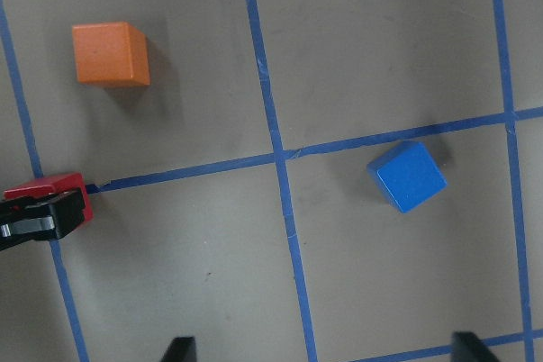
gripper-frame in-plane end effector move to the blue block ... Right by 9 centimeters, then up by 5 centimeters.
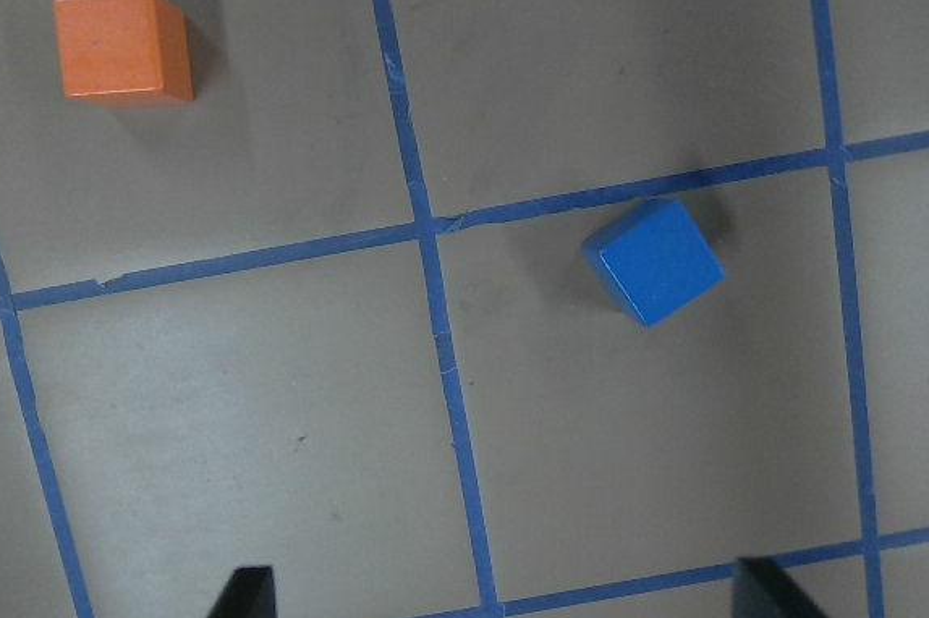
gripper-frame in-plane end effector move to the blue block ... Right by 9 centimeters, then up by 6 centimeters.
